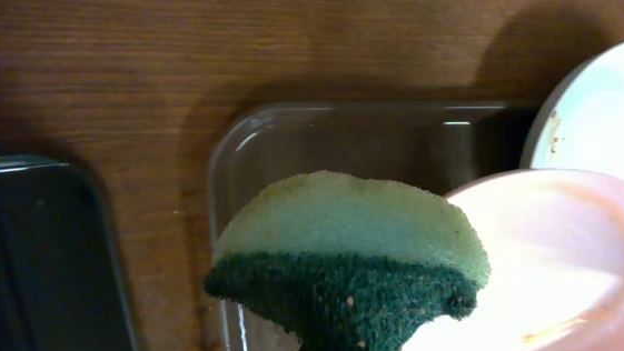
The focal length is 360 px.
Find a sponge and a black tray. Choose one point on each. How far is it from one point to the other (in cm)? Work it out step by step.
Sponge: at (352, 256), depth ≈ 7.0 cm
Black tray: at (51, 290), depth ≈ 20.3 cm
Gap in the image plane ≈ 17.6 cm
Depth gap = 20.3 - 7.0 = 13.3 cm
Distance = √(gap in the image plane² + depth gap²) = √(17.6² + 13.3²) = 22.1 cm
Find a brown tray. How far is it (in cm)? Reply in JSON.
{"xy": [328, 122], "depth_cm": 23.9}
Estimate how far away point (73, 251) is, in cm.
20.3
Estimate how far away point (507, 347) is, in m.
0.255
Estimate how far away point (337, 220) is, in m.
0.073
